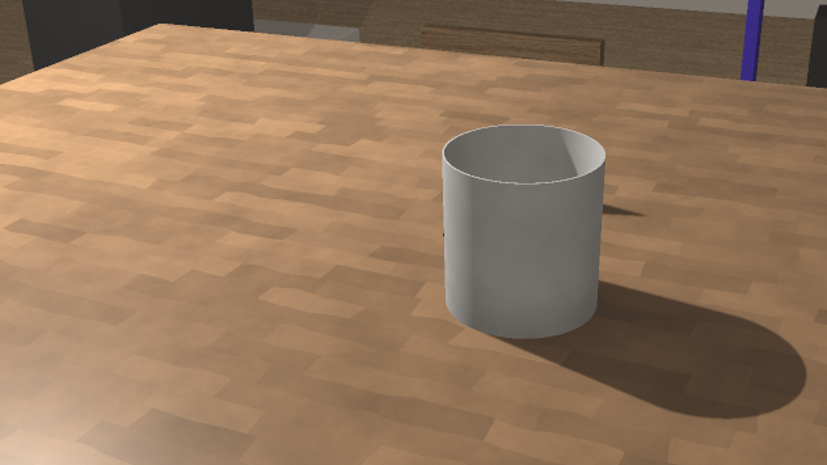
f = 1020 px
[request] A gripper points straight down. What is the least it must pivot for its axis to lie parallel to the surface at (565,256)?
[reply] about 0°
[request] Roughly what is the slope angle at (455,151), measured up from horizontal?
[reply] about 89°
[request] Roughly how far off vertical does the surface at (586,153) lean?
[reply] about 0°
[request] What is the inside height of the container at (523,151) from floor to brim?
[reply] about 12 centimeters
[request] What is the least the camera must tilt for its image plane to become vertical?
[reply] about 26°
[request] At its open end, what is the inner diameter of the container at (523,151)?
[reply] about 12 centimeters
